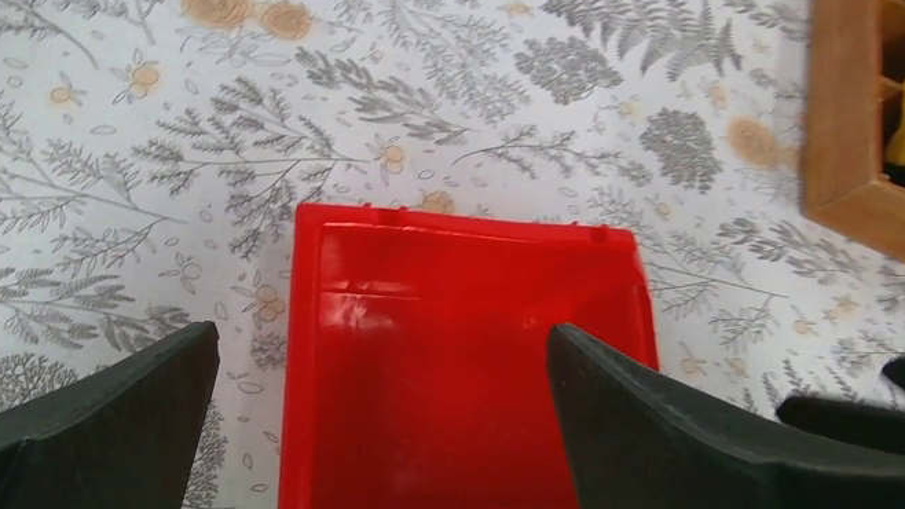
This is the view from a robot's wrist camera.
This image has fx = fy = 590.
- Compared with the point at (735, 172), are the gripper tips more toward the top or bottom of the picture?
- The gripper tips are closer to the bottom edge than the point at (735, 172).
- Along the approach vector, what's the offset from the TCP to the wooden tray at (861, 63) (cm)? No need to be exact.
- Roughly 27 cm ahead of the tips.
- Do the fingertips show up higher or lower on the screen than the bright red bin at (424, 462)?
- In the image, the fingertips appear higher than the bright red bin at (424, 462).
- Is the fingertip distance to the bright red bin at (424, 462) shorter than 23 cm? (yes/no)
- yes
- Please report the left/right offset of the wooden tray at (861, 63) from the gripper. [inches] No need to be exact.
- Approximately 12 in to the right.
